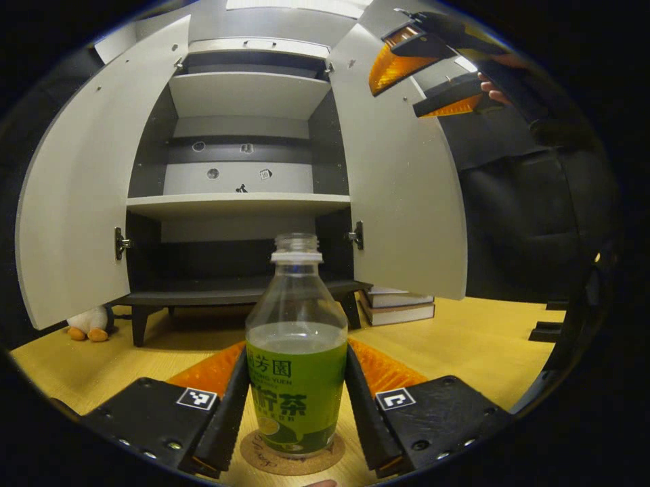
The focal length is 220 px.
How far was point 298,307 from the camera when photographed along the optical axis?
0.106m

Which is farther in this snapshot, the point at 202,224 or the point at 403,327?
the point at 202,224

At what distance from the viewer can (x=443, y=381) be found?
6.7cm

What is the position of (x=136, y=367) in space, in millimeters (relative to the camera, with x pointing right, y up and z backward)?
(-314, -247, -201)

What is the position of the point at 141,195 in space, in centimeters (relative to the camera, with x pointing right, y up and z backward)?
(-39.3, 12.5, -33.3)

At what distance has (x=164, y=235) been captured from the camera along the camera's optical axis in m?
0.487

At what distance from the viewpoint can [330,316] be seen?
110 millimetres

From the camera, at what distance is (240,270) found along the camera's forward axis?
0.577 m

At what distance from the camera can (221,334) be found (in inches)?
16.11

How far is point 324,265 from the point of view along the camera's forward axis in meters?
0.586

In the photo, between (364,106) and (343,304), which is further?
(343,304)

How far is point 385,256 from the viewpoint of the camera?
0.347 meters

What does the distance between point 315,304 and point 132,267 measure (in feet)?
1.275

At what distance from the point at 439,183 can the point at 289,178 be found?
19.87 inches

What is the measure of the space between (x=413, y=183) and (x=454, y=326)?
0.381 m

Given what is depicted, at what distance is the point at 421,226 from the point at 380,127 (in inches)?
8.40

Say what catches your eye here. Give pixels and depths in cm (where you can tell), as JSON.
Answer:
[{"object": "light wood bench", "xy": [474, 338]}, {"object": "plush penguin", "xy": [89, 323]}, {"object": "white cabinet", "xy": [244, 88], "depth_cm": 44.8}]

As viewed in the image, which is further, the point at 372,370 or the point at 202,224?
the point at 202,224
